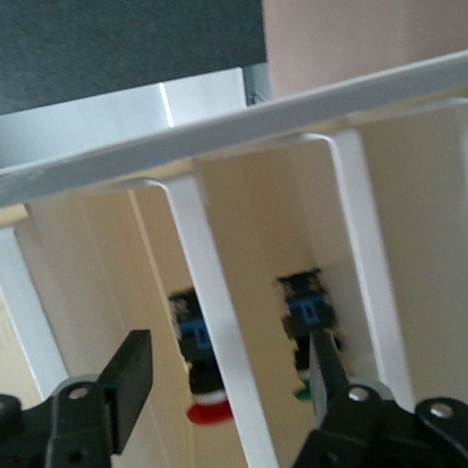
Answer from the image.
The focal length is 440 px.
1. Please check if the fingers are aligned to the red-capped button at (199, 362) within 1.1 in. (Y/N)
N
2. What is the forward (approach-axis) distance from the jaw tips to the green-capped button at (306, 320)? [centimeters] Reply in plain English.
The along-axis distance from the fingertips to the green-capped button at (306, 320) works out to 11.4 cm.
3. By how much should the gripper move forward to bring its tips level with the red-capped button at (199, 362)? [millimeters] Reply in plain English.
Along the tool axis, the red-capped button at (199, 362) sits beyond the tool tip by 94 mm.
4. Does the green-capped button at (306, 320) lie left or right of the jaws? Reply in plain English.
Relative to my fingers, the green-capped button at (306, 320) is on my right.
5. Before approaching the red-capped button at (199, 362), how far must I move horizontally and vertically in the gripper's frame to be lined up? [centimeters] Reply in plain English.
The in-plane displacement from the gripper axis to the red-capped button at (199, 362) amounts to 2.4 cm left and 4.2 cm down.
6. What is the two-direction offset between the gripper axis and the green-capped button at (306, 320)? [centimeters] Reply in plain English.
To line the gripper up with the green-capped button at (306, 320) in its own frame, it should move 4.2 cm right and 2.4 cm down.
